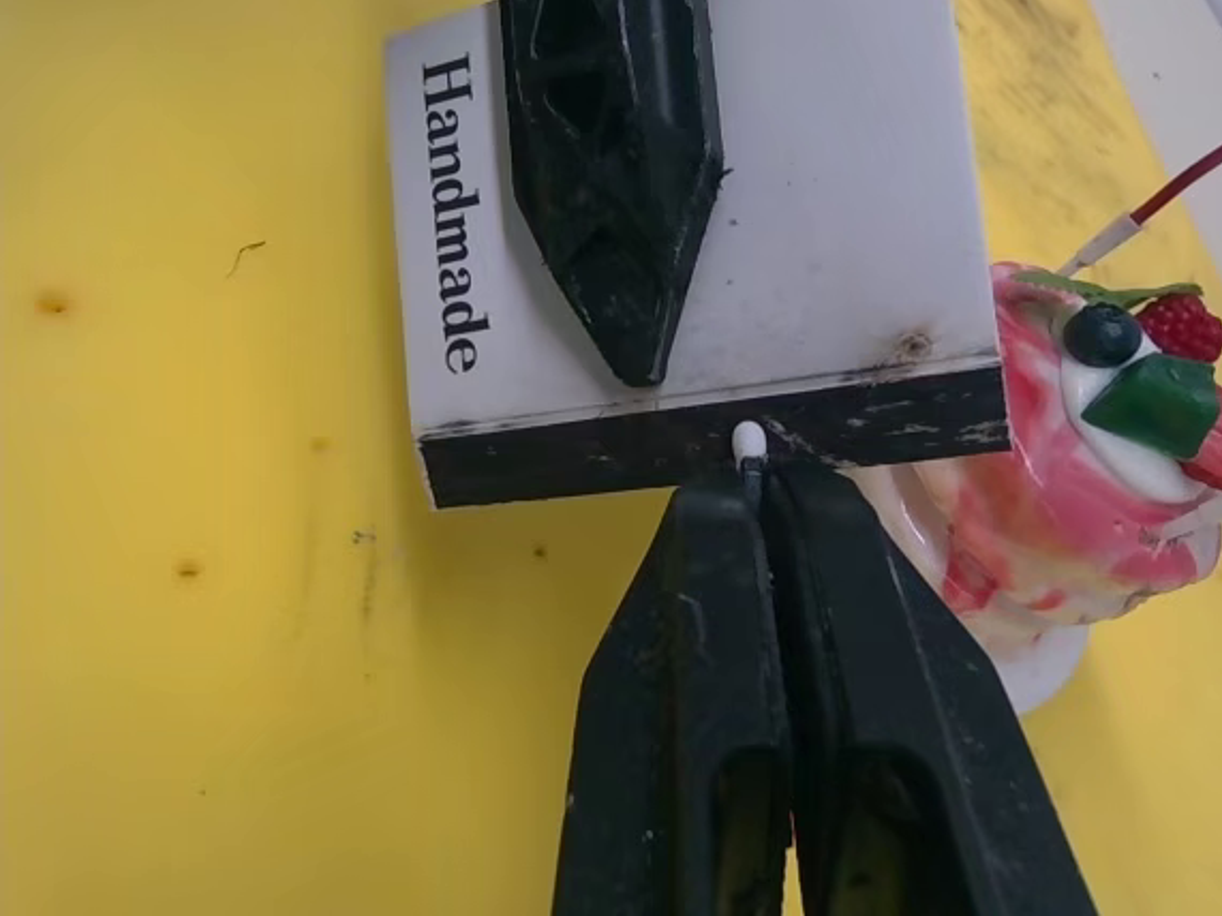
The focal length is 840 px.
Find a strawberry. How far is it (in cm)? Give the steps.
Position in the image: (1178, 322)
Edge pixels: (1159, 298), (1212, 362)
Size in the image = sqrt((1212 - 1159)^2 + (362 - 298)^2) = 83 px
Actual size: about 1.8 cm
Distance from the camera = focal length * actual size / size in the image = 840 * 1.8 / 83 = 18.2 cm
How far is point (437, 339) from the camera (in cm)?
12.2
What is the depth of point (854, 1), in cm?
10.7
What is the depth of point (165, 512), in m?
0.149
